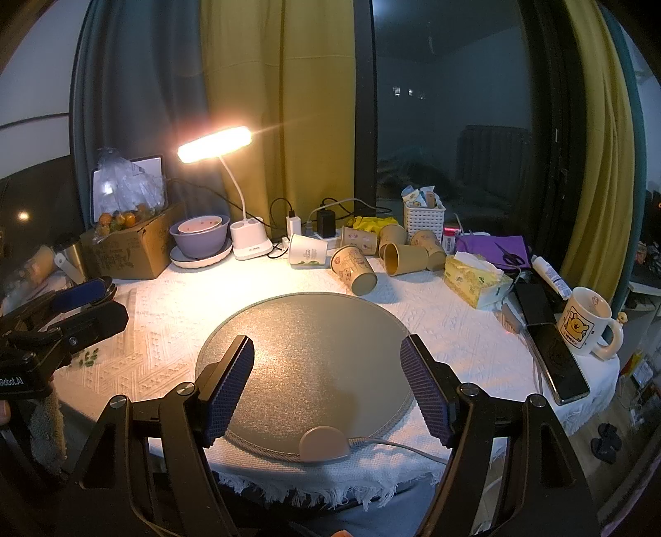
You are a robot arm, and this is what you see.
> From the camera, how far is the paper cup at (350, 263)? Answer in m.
0.469 m.
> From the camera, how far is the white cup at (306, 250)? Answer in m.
0.554 m.
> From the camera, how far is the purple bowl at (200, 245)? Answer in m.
0.563 m.
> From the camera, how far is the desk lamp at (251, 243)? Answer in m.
0.647 m.
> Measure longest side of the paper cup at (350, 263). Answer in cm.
10.1 cm.
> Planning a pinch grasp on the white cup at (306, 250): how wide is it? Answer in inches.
3.2 in.
